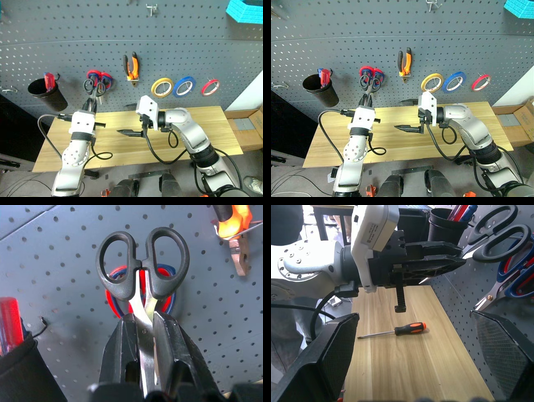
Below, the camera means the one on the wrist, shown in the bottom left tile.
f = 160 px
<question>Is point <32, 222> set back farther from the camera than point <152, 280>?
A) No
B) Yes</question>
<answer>B)</answer>
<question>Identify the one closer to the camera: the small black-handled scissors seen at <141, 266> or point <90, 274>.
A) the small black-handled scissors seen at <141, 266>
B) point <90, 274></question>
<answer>A)</answer>
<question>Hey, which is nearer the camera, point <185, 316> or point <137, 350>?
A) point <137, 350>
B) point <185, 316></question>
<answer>A)</answer>
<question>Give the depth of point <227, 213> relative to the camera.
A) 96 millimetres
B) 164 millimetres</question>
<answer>B)</answer>
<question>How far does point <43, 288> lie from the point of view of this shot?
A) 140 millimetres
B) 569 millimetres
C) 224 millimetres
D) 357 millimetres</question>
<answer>C)</answer>
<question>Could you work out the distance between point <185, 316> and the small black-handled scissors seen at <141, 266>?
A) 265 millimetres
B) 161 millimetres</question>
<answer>B)</answer>
